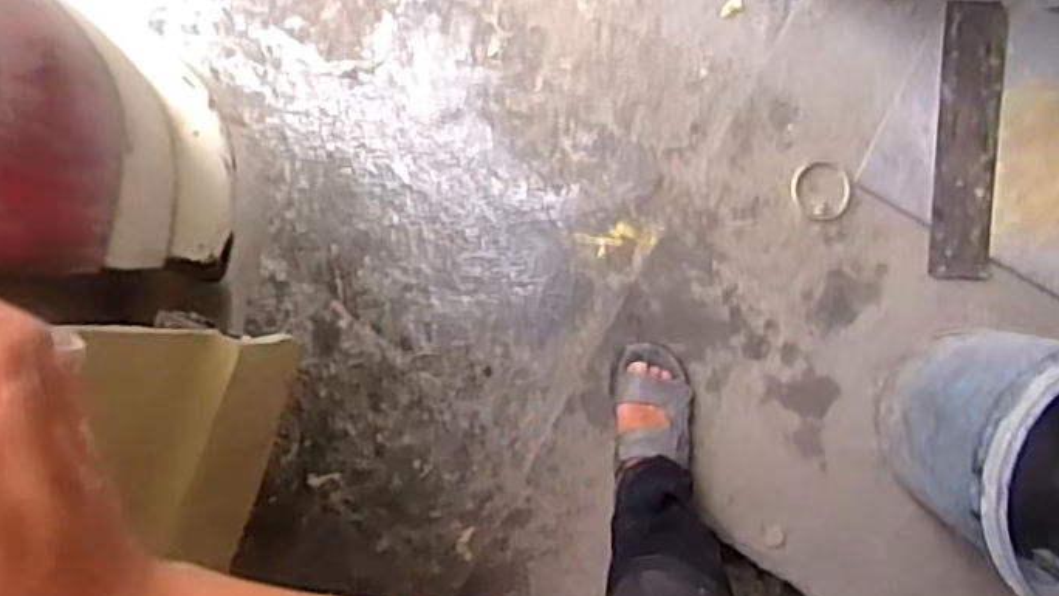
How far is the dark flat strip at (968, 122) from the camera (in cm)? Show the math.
Edges: (978, 0), (957, 279)
True size ~ 39.7 cm
Size in the image = sqrt((978 - 957)**2 + (279 - 0)**2) = 280 px
Focal length ~ 940 px
Depth = focal length * true size / size in the image = 940 * 39.7 / 280 = 133.3 cm
